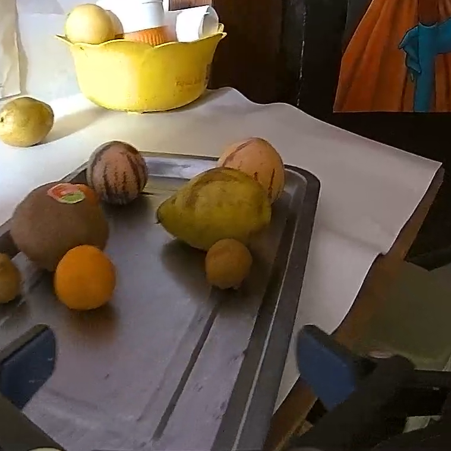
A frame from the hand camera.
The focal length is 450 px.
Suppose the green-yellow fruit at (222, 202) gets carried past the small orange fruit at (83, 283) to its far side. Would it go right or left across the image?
left
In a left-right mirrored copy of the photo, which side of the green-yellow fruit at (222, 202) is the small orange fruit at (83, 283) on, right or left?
right
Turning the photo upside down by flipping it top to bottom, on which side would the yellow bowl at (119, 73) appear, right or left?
left
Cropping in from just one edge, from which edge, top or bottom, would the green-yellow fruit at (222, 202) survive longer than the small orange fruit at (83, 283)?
bottom
